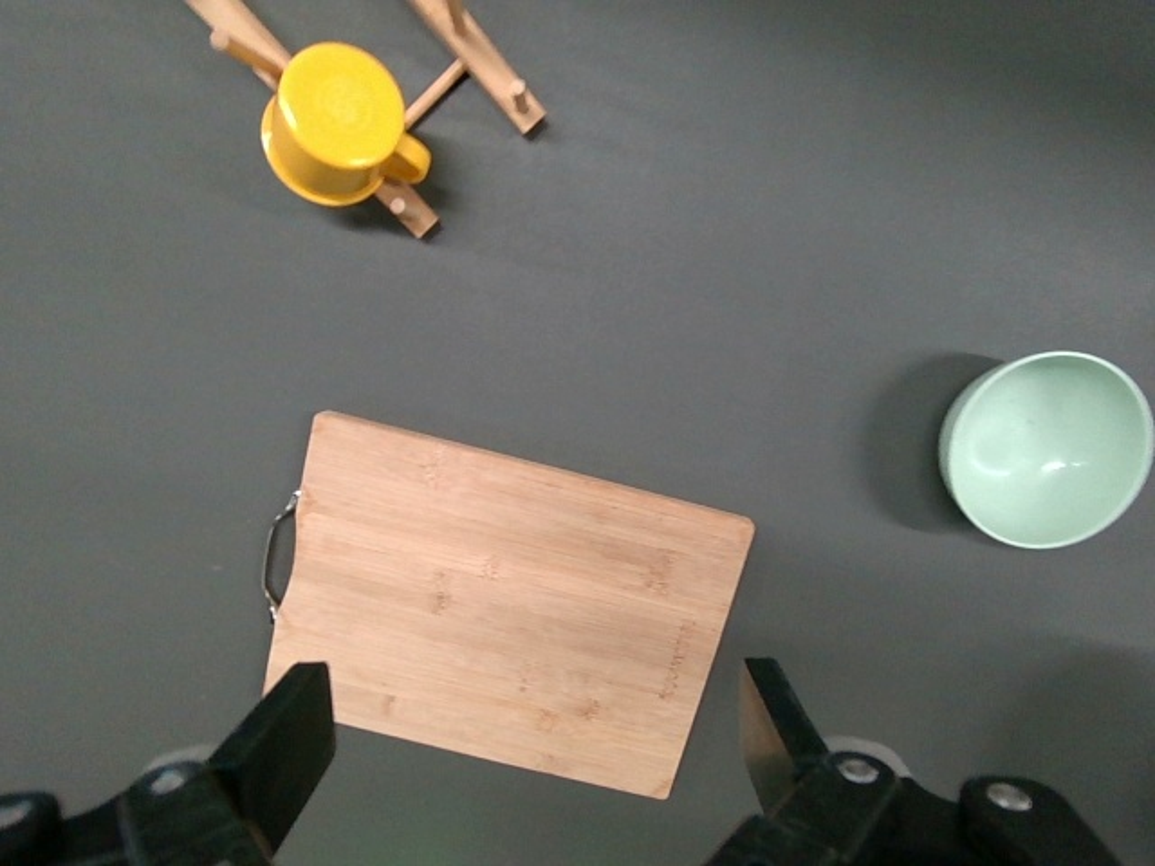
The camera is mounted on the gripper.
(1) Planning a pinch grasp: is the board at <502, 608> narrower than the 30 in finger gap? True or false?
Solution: true
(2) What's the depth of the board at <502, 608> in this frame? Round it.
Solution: 53 cm
